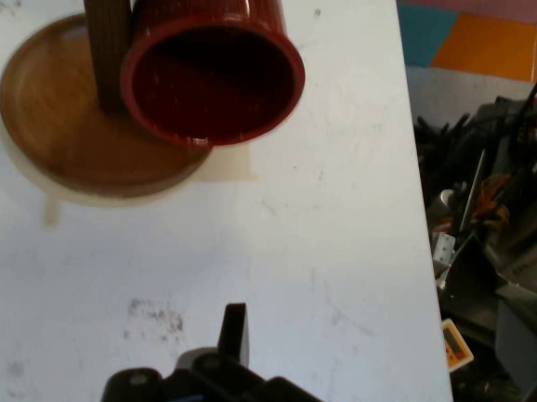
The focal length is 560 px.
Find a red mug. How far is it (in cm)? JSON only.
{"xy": [214, 74], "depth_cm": 36.5}
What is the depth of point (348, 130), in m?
0.42
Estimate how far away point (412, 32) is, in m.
1.14
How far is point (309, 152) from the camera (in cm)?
40.4
